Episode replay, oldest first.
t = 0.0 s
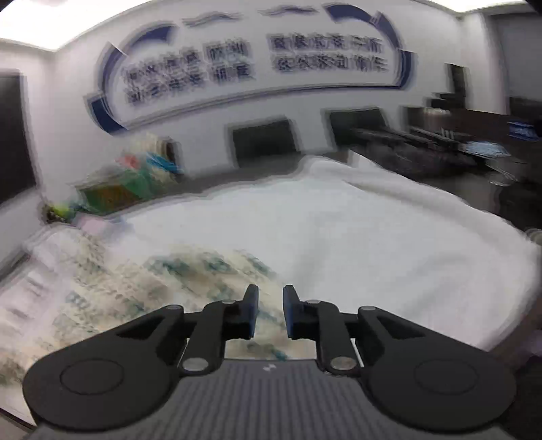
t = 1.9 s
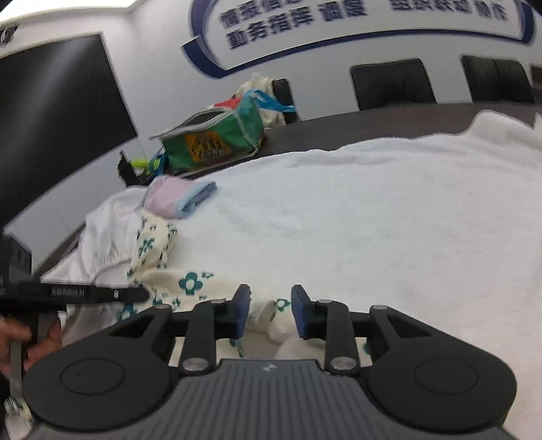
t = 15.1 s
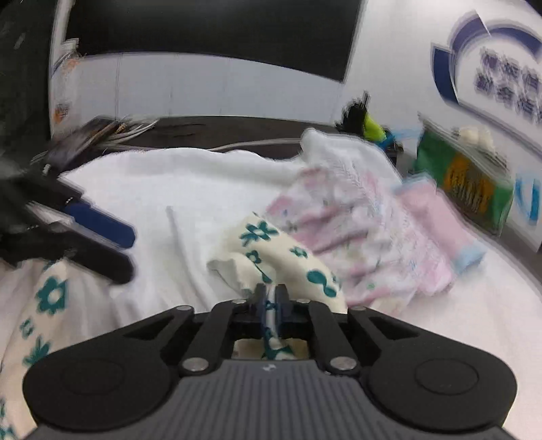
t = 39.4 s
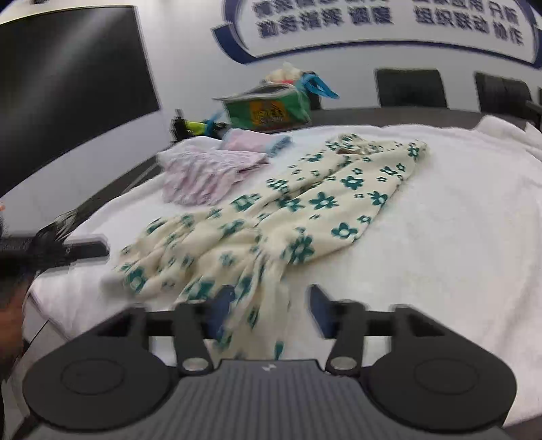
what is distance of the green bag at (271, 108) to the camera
729 millimeters.
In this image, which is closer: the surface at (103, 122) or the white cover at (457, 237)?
The white cover at (457, 237).
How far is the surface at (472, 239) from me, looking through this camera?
209 millimeters.
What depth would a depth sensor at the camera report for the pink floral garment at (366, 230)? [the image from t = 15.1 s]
198 millimeters.
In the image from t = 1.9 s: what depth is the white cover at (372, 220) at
223 millimeters.
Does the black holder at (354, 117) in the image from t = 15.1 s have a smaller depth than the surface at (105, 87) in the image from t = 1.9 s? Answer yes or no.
Yes.
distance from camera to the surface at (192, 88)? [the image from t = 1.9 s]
2068 millimeters.
